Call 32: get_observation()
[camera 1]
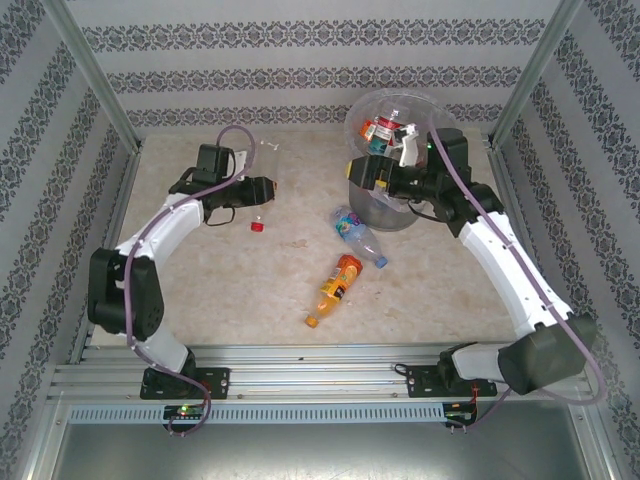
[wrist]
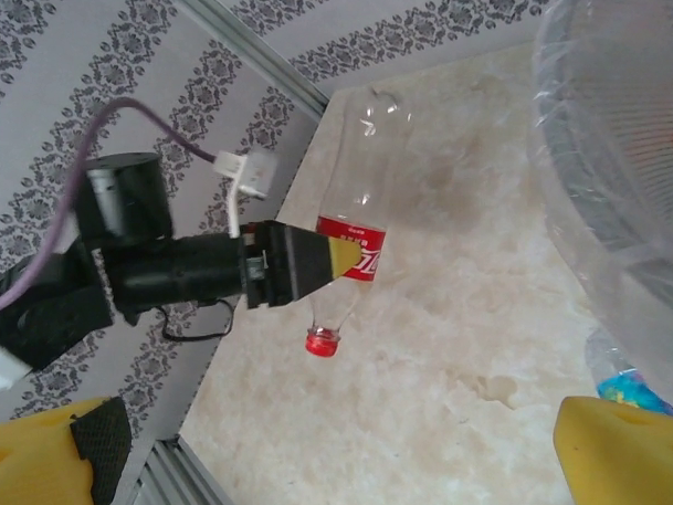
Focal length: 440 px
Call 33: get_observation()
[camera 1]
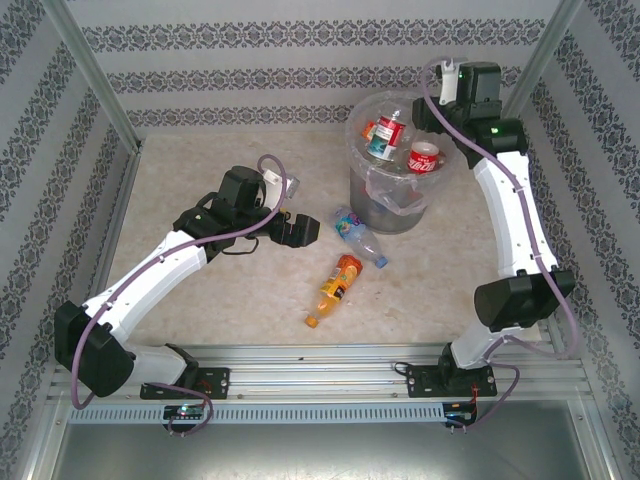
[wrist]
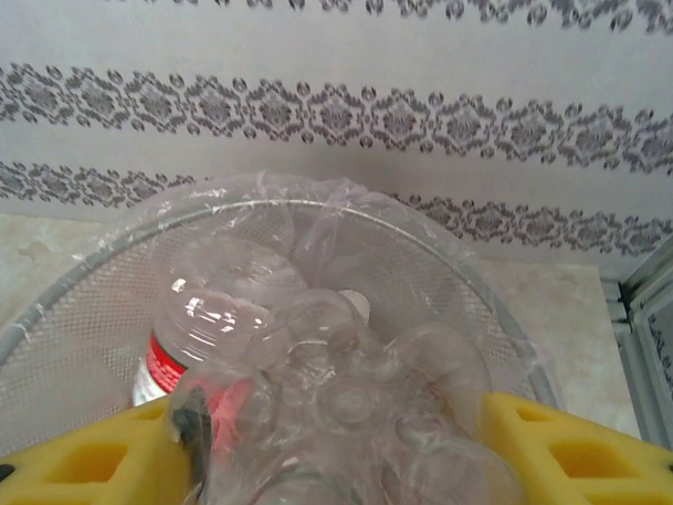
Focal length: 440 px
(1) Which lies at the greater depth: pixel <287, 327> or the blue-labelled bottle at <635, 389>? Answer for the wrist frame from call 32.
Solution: pixel <287, 327>
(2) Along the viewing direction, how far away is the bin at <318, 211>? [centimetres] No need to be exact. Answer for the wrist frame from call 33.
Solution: 26 centimeters
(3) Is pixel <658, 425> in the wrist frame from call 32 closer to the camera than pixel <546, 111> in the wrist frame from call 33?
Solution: yep
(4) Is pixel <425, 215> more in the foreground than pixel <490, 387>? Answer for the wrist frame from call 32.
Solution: nope
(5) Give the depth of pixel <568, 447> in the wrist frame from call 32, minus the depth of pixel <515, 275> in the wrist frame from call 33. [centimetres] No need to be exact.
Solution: -46 centimeters
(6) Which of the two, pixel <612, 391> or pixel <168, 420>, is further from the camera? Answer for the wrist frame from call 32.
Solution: pixel <168, 420>
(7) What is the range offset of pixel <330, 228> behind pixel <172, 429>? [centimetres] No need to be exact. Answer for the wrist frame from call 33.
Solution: 19 centimeters
